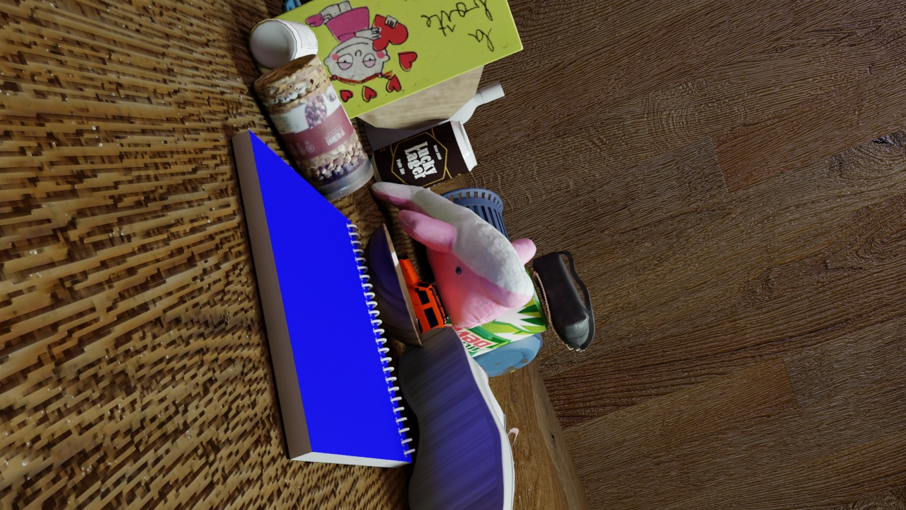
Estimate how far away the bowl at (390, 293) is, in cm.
59.3
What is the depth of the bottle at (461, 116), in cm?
90.5
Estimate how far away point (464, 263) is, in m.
0.691
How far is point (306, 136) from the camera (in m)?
0.497
